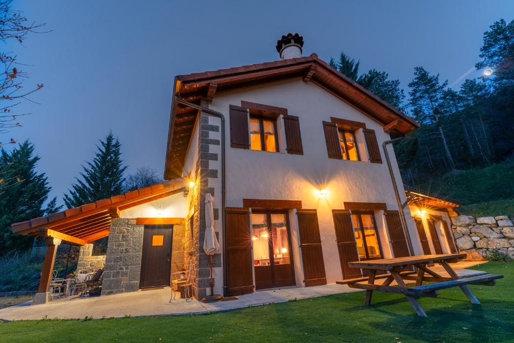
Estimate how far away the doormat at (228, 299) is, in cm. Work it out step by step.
Edges: (221, 299), (238, 298)
Physical span ≈ 35.1 cm
Span in pixels = √((238 − 221)² + (299 − 298)²) = 17 px
Focal length ≈ 240 px
Distance from the camera = focal length × physical span / span in pixels = 240 × 35.1 / 17 = 495.5 cm
